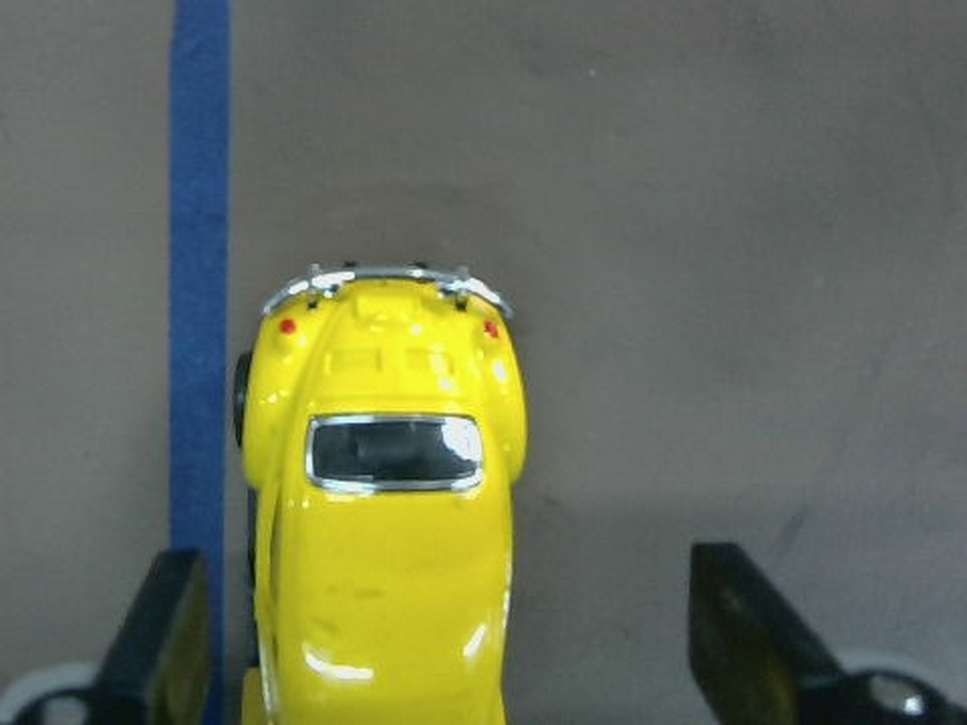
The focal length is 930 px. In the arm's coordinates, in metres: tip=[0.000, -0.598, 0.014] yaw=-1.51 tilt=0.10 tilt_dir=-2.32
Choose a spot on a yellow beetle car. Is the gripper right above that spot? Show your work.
Yellow beetle car: at (377, 393)
Going straight down, the gripper lands at: (445, 585)
Gap right in the image ≈ -0.012 m
Gap up in the image ≈ 0.038 m
Image right, in the arm's axes = (cos(yaw), sin(yaw)) = (cos(-1.51), sin(-1.51)) = (0.061, -0.998)
Image up, in the arm's axes = (-sin(yaw), cos(yaw)) = (0.998, 0.061)
Move = gap right · image right + gap up · image up = -0.012 · (0.061, -0.998) + 0.038 · (0.998, 0.061) = (0.037, 0.014) m
Target = tip + move = (0.000, -0.598) + (0.037, 0.014) = (0.037, -0.584) m
Distance to move = √(0.037² + 0.014²) = 0.040 m
Lined up (within 0.02 m)? 0.040 ≥ 0.02, so no
